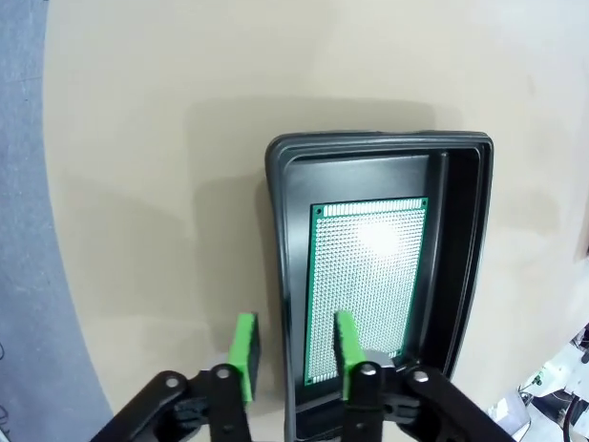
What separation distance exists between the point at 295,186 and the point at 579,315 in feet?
2.107

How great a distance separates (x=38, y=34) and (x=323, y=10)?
3.195 feet

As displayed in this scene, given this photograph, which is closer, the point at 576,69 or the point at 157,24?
the point at 157,24

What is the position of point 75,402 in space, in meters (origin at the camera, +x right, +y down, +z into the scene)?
(-0.849, 0.696, 1.006)

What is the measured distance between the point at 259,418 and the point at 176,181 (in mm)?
164

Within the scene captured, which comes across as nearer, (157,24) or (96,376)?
(157,24)

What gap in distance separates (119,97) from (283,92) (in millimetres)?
73

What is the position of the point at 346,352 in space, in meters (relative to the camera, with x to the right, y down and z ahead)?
(0.021, 0.052, 0.129)

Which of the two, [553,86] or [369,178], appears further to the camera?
[553,86]

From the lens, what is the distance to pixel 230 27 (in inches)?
5.20

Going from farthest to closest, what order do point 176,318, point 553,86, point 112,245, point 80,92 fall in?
point 553,86 > point 176,318 > point 112,245 > point 80,92

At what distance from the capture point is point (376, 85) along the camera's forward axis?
168mm

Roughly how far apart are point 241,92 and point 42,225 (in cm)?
99.5

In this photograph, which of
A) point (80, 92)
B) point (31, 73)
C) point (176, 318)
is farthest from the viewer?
point (31, 73)

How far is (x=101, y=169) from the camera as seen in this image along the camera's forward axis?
0.129 metres

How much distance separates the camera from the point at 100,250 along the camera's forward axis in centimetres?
13.8

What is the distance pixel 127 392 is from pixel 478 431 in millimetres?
175

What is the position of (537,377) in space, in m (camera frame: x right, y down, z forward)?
(0.669, 0.428, 0.705)

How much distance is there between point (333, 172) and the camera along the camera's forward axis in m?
0.170

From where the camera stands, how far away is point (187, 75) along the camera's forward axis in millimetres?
132

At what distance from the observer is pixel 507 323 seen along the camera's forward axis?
30.9 centimetres

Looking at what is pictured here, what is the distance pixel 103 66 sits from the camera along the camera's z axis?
4.58 inches

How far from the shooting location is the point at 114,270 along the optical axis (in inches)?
5.62
